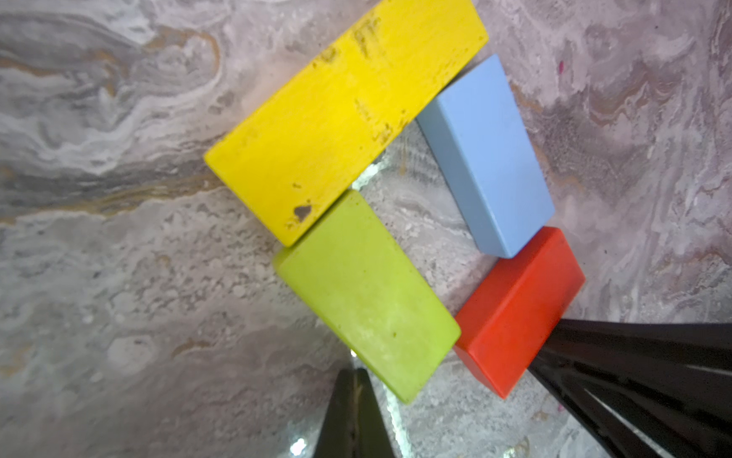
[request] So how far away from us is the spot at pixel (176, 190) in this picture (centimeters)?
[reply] 7.2cm
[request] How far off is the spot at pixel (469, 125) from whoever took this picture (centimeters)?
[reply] 9.2cm
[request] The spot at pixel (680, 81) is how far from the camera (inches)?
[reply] 6.7in
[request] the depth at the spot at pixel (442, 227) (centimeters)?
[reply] 11.0cm
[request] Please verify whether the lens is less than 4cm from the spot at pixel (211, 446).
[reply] no
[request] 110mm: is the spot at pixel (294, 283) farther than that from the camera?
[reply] no
